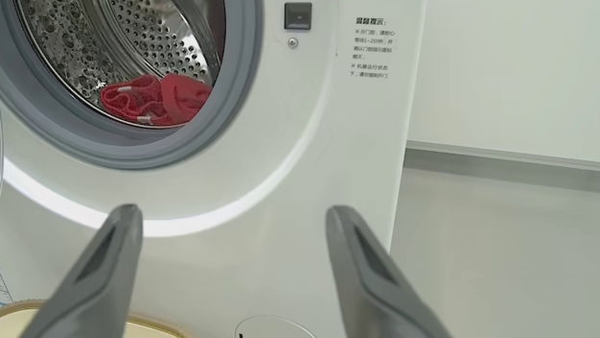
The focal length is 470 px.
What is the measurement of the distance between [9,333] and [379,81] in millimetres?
485

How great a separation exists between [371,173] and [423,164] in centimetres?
78.1

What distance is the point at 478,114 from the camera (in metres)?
1.00

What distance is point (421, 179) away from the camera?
1.10 m

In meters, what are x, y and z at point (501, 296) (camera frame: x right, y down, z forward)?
(0.307, 0.198, 0.770)

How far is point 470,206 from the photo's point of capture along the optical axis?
39.58 inches

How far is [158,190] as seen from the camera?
1.588ft

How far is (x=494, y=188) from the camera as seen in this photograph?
107.3cm

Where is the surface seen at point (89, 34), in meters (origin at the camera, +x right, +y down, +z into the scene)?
(-0.348, -0.225, 0.745)

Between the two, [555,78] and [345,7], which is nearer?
[345,7]

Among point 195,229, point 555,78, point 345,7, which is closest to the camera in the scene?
point 345,7

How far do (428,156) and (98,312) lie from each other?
118.8cm

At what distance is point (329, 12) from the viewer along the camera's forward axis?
1.244 ft

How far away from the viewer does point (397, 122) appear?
393 mm

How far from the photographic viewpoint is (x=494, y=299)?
0.77 meters

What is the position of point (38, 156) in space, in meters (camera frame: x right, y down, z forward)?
(-0.297, -0.017, 0.493)

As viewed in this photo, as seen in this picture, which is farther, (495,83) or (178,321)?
(495,83)

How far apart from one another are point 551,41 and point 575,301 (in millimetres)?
450

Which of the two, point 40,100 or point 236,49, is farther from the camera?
point 40,100

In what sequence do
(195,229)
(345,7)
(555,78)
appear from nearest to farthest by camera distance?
(345,7), (195,229), (555,78)

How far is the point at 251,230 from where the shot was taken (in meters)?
0.47

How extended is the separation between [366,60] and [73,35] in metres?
0.54

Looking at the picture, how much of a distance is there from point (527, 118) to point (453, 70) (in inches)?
6.67
